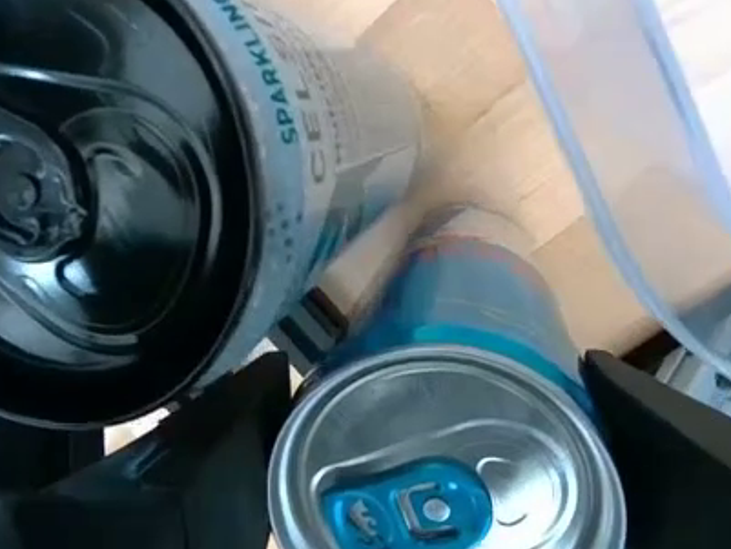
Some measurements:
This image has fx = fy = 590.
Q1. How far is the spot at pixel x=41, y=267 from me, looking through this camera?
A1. 7.4 cm

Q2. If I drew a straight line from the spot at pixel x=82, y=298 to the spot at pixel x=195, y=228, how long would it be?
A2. 1.9 cm

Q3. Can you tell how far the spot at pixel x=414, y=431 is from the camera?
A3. 7.7 cm

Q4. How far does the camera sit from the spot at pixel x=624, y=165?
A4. 19.9 cm

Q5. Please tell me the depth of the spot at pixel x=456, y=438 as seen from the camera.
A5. 7.6 cm

